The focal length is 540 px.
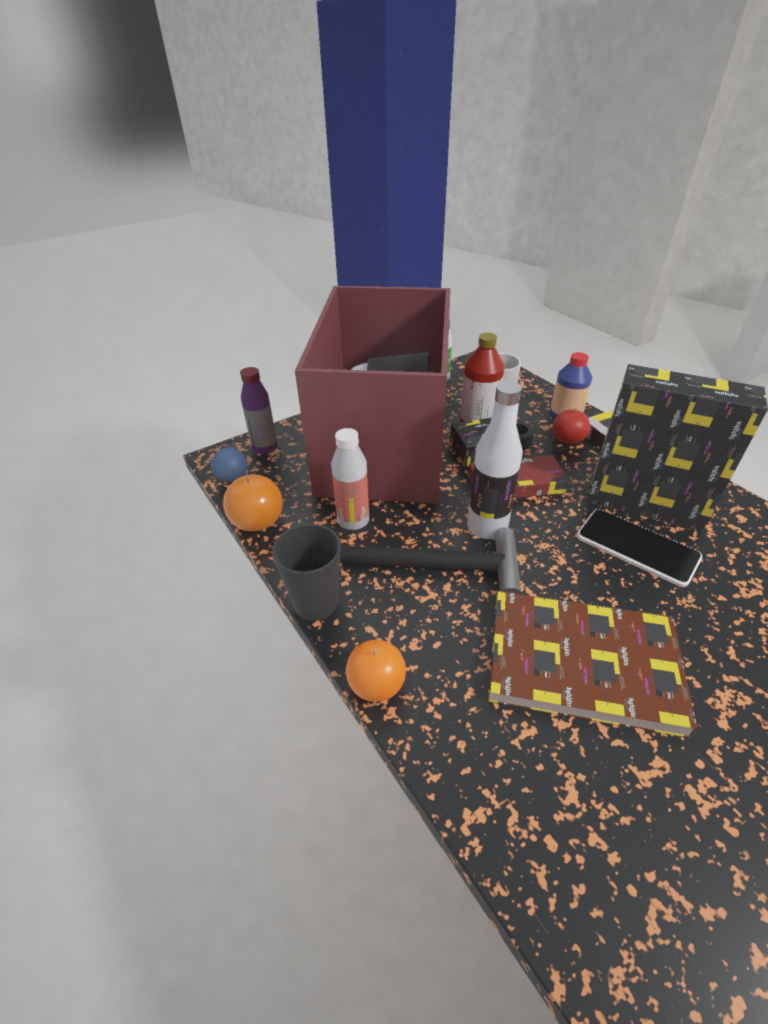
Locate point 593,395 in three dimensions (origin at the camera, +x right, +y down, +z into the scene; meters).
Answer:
(0.882, -0.491, 2.290)

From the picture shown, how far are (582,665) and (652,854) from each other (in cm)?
18.3

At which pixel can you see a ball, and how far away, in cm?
(229, 464), 85.6 cm

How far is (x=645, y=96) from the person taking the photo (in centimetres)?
215.0

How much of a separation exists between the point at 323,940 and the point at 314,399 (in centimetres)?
94.0

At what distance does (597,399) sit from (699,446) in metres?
1.667

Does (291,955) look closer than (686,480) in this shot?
No

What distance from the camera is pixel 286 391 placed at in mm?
2359

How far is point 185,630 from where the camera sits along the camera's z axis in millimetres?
1454

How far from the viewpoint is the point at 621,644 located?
632 millimetres

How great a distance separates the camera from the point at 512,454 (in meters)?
0.693

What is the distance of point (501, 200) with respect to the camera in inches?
131.87

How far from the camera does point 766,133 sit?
2462mm

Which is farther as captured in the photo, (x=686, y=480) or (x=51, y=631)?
(x=51, y=631)

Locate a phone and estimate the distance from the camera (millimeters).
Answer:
(640, 547), 760 millimeters

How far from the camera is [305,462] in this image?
93.1 centimetres

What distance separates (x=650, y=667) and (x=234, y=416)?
1.934 meters

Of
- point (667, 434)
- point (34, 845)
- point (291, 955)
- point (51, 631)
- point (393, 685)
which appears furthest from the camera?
point (51, 631)

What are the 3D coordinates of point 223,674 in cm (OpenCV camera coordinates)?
(-40.0, 40.5, 135.5)
